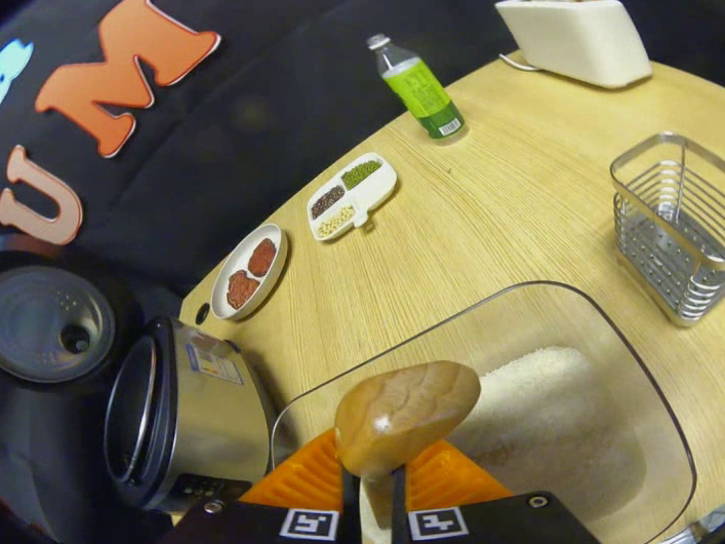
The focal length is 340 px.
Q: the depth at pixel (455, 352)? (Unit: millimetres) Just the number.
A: 261
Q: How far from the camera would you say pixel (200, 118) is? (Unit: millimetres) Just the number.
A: 541
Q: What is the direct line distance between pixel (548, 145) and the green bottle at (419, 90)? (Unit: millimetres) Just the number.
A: 178
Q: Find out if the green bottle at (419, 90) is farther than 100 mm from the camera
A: Yes.
